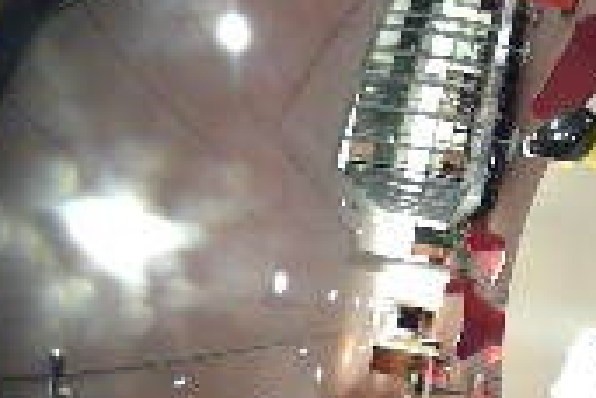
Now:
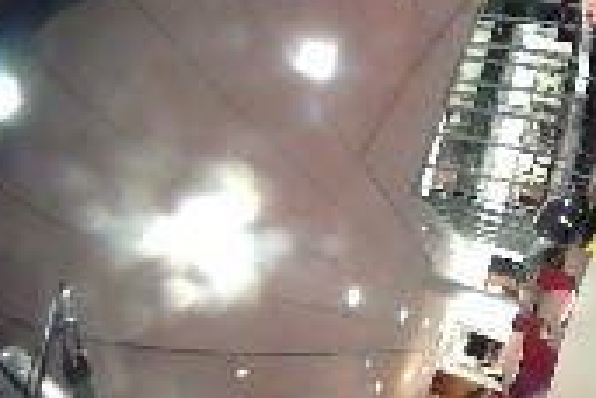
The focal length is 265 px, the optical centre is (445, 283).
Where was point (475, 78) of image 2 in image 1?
[392, 47]
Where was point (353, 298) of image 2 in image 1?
[283, 284]
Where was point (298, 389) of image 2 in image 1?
[241, 388]
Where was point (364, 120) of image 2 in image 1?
[279, 92]
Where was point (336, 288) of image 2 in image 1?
[265, 275]
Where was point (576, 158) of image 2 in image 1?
[496, 124]
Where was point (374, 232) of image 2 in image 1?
[295, 211]
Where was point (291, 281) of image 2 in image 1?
[220, 273]
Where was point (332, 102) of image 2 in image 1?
[249, 77]
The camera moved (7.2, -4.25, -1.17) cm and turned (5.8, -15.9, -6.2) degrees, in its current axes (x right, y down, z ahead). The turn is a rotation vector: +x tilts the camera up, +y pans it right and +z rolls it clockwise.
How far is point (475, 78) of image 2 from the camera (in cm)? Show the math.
Match in image 1: (392, 47)
Lens distortion: too large to triangulate
Depth: about 495.5 cm
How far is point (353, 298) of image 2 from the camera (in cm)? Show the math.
Match in image 1: (283, 284)
Lens distortion: too large to triangulate
Depth: about 379.6 cm
